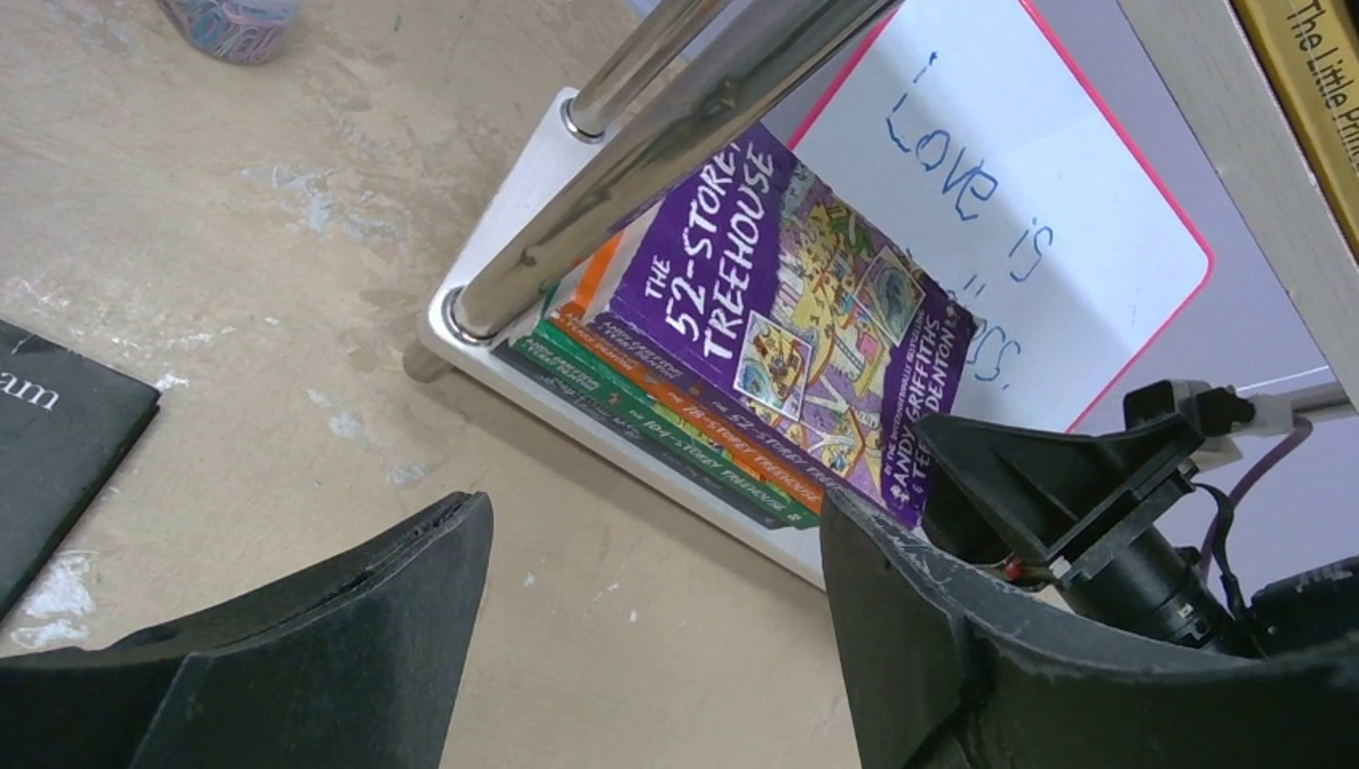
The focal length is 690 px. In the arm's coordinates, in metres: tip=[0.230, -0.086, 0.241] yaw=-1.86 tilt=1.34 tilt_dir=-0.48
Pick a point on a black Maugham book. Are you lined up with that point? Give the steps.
Black Maugham book: pixel (77, 409)
Spot straight below the gripper: (342, 615)
Gap right in the picture ~ -0.114 m
Gap up in the picture ~ 0.063 m
Picture right, in the arm's axes = (cos(yaw), sin(yaw)) = (cos(-1.86), sin(-1.86)) = (-0.285, -0.958)
Picture up, in the arm's axes = (-sin(yaw), cos(yaw)) = (0.958, -0.285)
Move = gap right * picture right + gap up * picture up = -0.114 * (-0.285, -0.958) + 0.063 * (0.958, -0.285) = (0.093, 0.091) m
New position = tip + move = (0.230, -0.086) + (0.093, 0.091) = (0.323, 0.005) m
Length of the move = sqrt(0.093**2 + 0.091**2) = 0.130 m
Lined up (within 0.02 m)? 0.130 >= 0.02, so no
